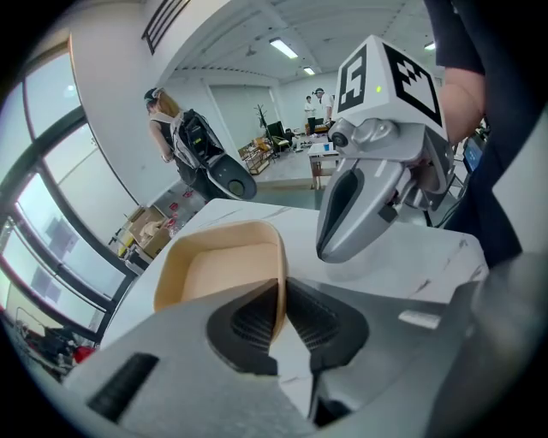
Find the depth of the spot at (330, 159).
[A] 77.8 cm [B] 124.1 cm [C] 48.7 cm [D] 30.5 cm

B

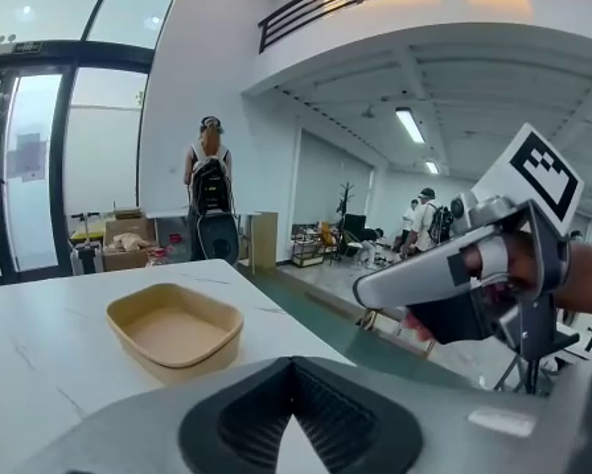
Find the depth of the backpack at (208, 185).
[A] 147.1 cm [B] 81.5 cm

A

